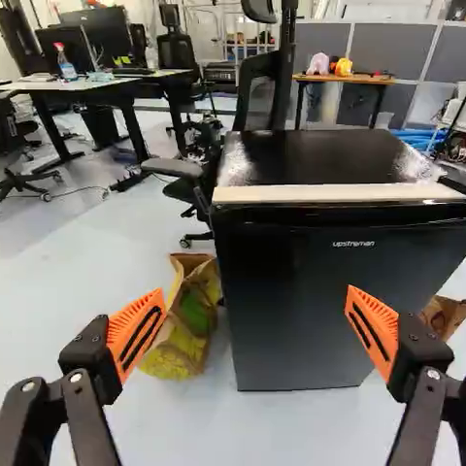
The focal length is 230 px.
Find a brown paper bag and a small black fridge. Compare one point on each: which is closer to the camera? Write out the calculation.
Brown paper bag: pixel (445, 313), depth: about 81.2 cm
Small black fridge: pixel (319, 213), depth: about 35.8 cm
Comparison: 35.8 < 81.2
Closer to the camera: small black fridge
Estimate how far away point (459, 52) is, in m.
2.25
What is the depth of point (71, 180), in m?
2.20
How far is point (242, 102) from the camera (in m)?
0.75
